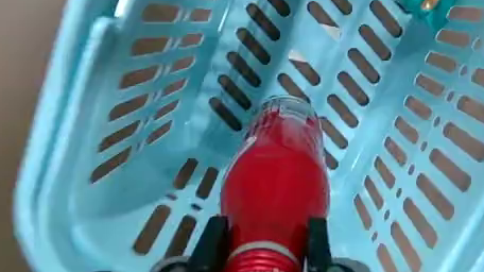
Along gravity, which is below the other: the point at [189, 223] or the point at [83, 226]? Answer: point at [189, 223]
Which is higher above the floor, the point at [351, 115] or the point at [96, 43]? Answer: point at [96, 43]
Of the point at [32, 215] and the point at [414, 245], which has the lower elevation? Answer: point at [414, 245]
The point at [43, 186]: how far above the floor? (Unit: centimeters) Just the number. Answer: 17.7
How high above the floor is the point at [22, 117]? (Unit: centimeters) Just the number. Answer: 0.0
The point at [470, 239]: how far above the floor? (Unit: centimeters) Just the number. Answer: 16.2
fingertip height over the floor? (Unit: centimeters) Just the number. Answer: 21.3
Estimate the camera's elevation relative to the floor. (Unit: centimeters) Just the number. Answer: 35.4
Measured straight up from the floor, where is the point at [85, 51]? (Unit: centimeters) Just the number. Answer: 17.5
